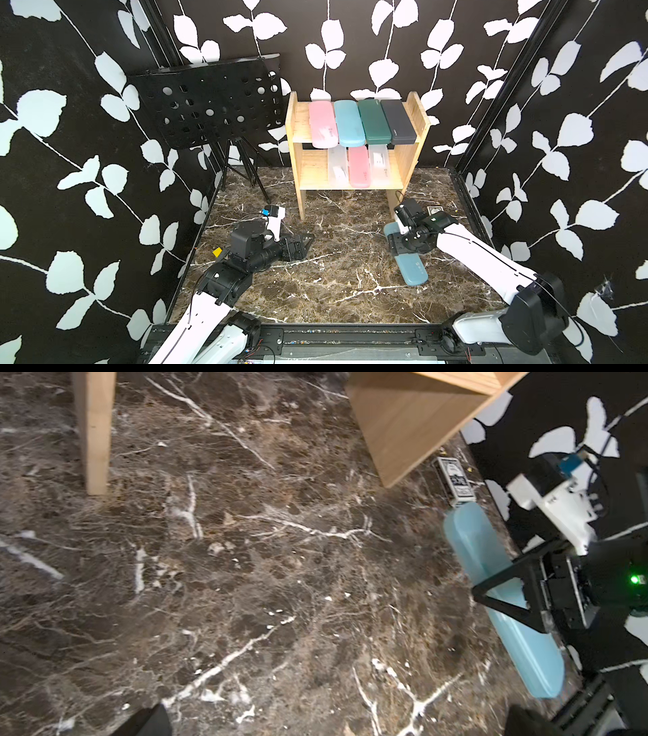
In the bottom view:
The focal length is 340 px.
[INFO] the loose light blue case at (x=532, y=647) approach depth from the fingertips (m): 0.197
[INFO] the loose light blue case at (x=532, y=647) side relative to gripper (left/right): right
